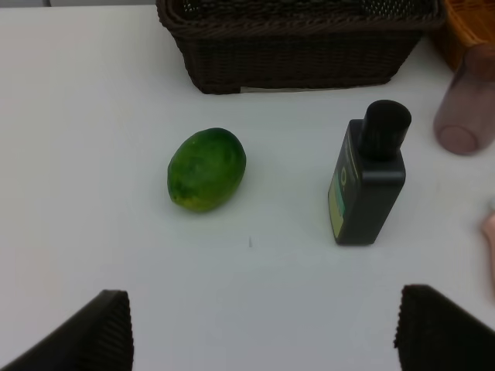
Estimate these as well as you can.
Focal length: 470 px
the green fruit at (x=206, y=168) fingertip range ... 27 cm
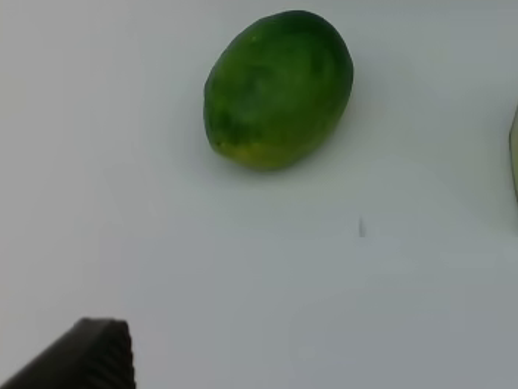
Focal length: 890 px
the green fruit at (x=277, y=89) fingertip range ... 27 cm
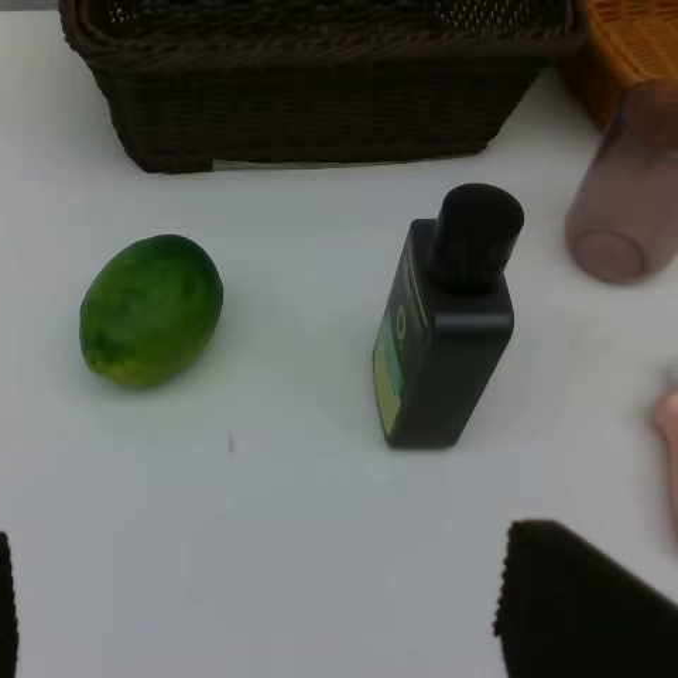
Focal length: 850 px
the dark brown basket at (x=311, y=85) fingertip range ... 39 cm
